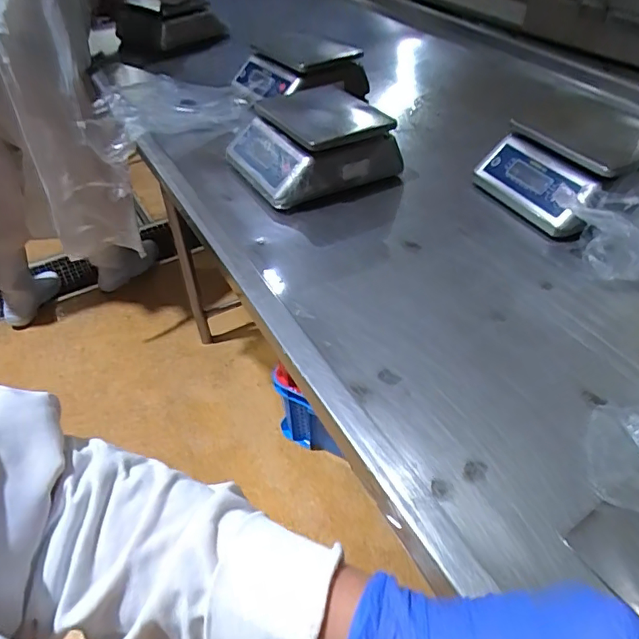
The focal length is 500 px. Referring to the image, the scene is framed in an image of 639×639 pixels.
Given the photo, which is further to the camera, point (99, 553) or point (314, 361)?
point (314, 361)

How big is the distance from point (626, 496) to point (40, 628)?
0.533 meters

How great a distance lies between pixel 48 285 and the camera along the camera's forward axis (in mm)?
2024

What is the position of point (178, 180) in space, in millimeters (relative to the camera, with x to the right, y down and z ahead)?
(-265, -261, 943)

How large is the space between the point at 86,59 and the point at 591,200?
1262 millimetres

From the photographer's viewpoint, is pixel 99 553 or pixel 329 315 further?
pixel 329 315

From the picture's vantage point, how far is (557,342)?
2.297 feet

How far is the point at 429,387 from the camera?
63.0 centimetres

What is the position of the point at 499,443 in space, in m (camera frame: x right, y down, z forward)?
(0.206, 0.141, 0.574)

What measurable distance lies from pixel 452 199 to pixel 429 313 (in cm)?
34.6

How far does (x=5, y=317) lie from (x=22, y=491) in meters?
1.838

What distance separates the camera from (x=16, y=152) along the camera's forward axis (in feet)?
4.374

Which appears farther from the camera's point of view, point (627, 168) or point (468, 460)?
point (627, 168)

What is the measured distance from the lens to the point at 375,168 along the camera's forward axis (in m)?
0.943

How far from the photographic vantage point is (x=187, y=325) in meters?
1.789

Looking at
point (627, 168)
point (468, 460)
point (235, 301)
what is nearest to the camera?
point (468, 460)

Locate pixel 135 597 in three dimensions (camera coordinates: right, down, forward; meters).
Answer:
(-0.082, 0.123, 0.223)

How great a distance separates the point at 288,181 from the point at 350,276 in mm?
228

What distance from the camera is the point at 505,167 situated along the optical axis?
0.933 m

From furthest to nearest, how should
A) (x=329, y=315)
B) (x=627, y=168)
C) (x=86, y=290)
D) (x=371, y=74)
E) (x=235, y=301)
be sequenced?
(x=86, y=290)
(x=235, y=301)
(x=371, y=74)
(x=627, y=168)
(x=329, y=315)

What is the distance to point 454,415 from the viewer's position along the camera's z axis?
0.600 m

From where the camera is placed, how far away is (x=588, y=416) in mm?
592

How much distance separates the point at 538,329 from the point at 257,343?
115.0 cm
